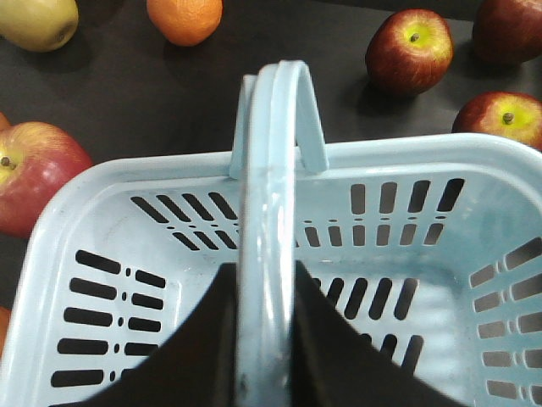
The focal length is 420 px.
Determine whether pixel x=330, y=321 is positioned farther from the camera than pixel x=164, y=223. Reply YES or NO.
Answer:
NO.
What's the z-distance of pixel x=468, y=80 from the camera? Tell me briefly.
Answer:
Along the camera's viewing axis, pixel x=468, y=80 is 43.4 cm out.
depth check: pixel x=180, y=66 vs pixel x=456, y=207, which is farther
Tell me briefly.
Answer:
Between pixel x=180, y=66 and pixel x=456, y=207, the more distant from the lens is pixel x=180, y=66.
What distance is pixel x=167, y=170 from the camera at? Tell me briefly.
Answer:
Pixel x=167, y=170 sits 23.2 cm from the camera.
